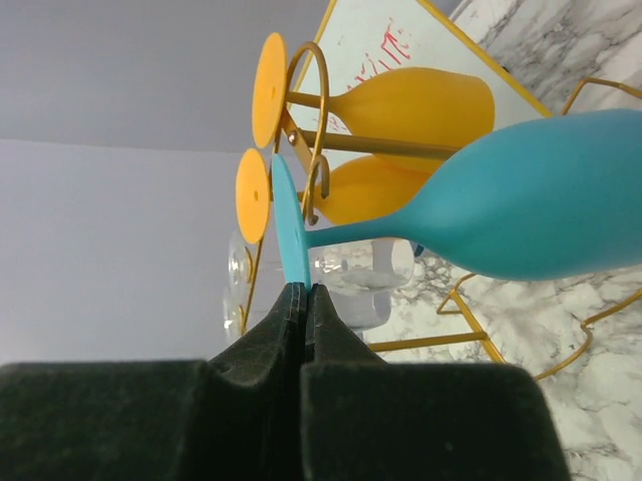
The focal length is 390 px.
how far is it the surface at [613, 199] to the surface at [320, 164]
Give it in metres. Roughly 0.126 m
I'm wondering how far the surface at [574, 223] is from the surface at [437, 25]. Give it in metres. Roughly 0.319 m
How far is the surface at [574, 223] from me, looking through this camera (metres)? Roughly 0.157 m
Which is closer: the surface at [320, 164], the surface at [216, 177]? The surface at [320, 164]
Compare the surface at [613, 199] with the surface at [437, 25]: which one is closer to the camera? The surface at [613, 199]
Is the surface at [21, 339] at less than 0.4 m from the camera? No
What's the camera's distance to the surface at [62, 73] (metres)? Roughly 0.663 m
